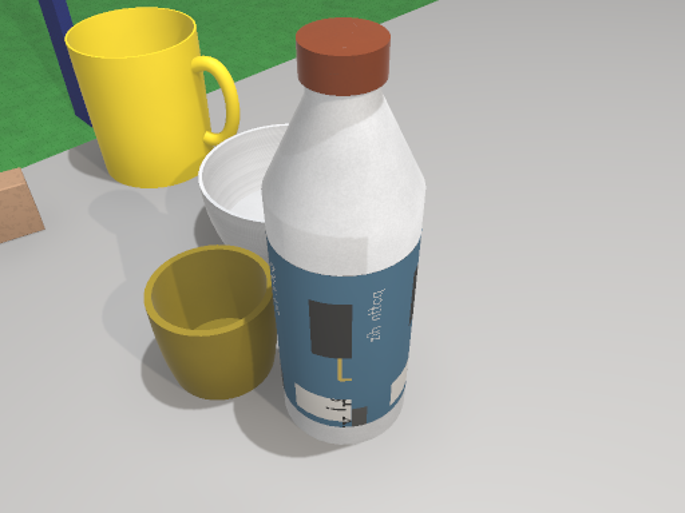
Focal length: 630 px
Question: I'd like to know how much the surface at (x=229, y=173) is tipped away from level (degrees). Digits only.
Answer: 80

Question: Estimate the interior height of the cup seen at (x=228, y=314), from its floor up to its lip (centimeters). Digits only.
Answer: 4.9

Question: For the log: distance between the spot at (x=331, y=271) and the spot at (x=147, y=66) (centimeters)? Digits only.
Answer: 24.4

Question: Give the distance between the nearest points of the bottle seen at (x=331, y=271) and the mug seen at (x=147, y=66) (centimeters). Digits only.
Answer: 18.1

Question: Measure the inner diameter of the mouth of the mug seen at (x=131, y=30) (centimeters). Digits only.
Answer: 8.2

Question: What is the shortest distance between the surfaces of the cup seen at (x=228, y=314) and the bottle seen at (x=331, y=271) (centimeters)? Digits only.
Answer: 0.6

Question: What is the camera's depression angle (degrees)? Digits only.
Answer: 42

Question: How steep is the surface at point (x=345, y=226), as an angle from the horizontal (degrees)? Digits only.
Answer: 64

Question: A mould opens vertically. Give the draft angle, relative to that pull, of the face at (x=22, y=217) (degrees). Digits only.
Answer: 0

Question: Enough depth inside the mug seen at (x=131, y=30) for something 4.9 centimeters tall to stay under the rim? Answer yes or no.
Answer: Yes

